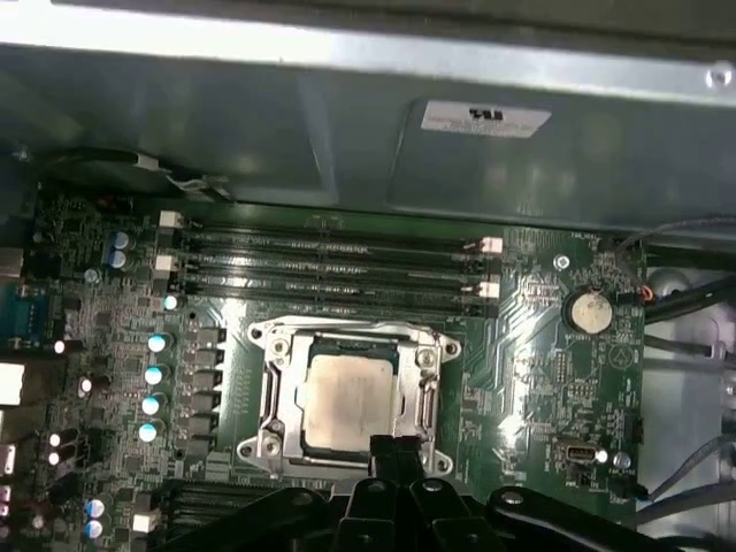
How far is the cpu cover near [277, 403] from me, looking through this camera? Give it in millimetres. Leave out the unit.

213

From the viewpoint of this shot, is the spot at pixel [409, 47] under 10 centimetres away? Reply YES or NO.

YES

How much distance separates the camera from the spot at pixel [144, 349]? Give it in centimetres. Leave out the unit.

22

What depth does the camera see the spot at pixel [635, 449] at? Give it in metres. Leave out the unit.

0.22

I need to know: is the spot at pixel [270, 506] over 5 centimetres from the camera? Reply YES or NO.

YES

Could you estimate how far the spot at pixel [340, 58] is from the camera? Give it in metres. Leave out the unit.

0.08

